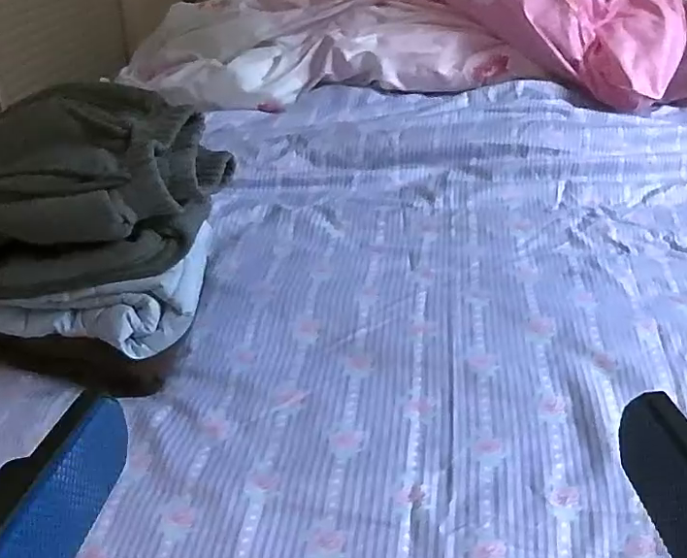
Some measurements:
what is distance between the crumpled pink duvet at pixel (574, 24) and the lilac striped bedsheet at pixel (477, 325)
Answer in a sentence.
They're about 641 millimeters apart.
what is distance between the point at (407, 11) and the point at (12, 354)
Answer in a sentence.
They're about 855 millimeters apart.
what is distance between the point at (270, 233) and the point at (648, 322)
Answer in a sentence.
They're about 416 millimeters apart.
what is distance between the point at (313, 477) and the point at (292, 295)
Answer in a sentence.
They're about 219 millimeters apart.
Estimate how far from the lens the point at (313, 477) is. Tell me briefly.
About 408 millimeters from the camera.
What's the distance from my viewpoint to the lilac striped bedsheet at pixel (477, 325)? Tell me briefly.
Estimated at 522 millimeters.
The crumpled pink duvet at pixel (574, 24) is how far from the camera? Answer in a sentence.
It's 877 millimeters away.
